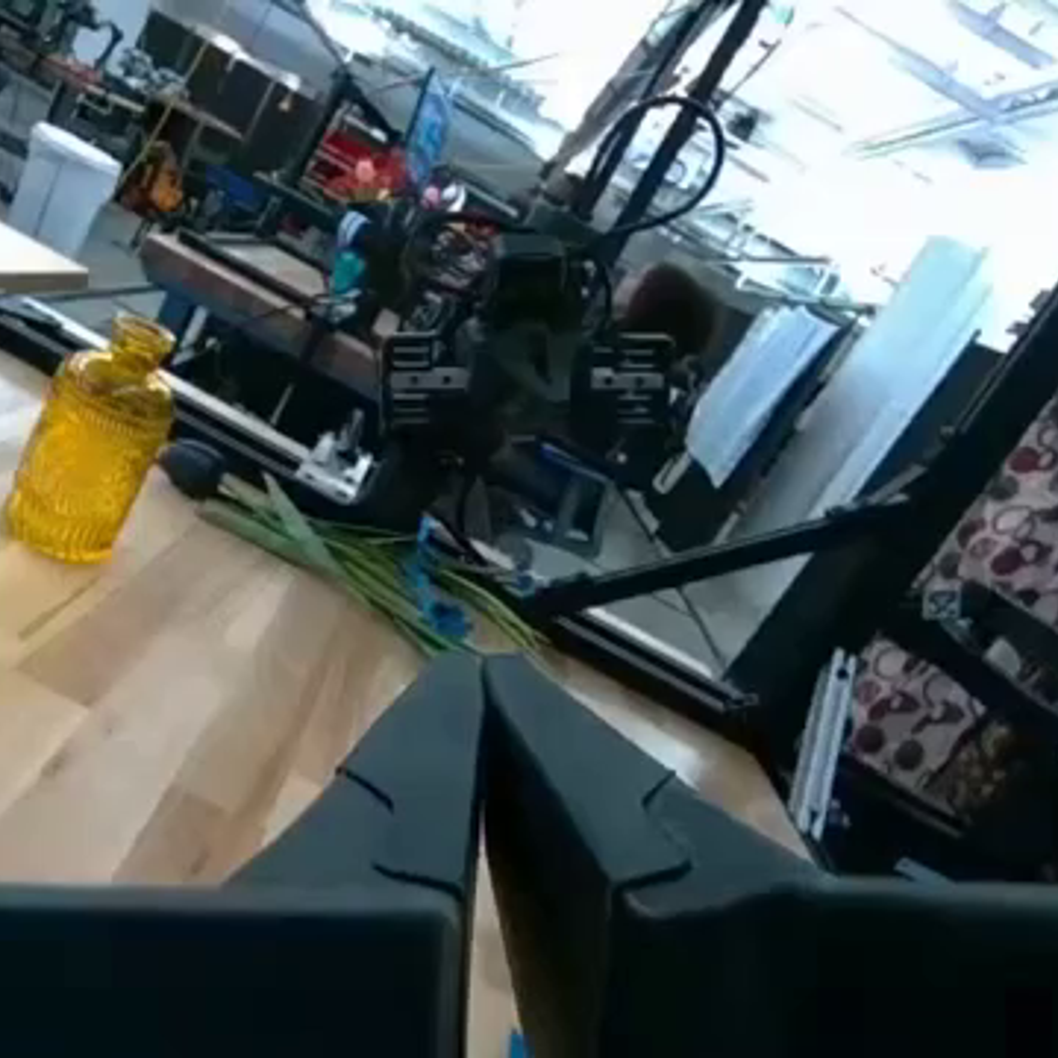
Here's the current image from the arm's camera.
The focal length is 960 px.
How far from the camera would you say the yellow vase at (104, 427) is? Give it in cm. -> 48.8cm
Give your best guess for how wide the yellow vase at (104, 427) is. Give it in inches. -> 2.3in
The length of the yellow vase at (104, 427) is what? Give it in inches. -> 5.2in
